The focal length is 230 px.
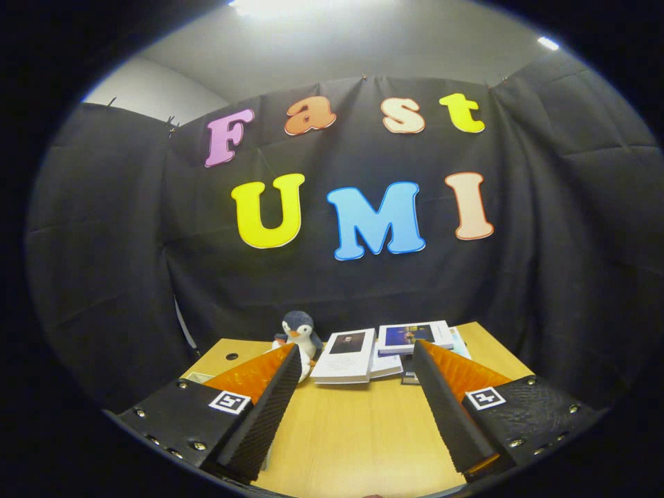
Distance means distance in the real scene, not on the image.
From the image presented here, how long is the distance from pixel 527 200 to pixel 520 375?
0.82m

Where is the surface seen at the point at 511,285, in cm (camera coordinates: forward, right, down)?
(75.2, 77.7, 17.6)

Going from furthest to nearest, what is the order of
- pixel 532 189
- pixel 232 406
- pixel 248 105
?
pixel 248 105 > pixel 532 189 > pixel 232 406

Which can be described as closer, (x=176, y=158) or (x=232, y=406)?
(x=232, y=406)

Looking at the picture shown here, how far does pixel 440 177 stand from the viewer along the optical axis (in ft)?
2.71

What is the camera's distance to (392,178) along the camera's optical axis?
2.812 ft

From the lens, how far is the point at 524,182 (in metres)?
0.70

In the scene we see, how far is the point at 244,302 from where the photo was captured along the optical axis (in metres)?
0.97

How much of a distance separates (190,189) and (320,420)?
1.24 m

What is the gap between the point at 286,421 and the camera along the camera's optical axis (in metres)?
0.42

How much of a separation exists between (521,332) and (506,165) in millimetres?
916

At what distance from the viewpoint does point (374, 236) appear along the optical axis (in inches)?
34.32

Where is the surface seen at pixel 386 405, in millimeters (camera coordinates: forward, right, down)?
(443, 129, 468)

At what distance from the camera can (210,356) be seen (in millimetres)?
788

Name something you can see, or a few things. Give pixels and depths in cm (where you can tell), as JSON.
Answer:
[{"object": "toy penguin", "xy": [299, 332], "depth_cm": 68.9}, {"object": "table", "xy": [356, 429]}]

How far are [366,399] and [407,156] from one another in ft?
3.32

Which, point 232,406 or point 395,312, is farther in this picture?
point 395,312

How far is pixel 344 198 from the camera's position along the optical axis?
884mm
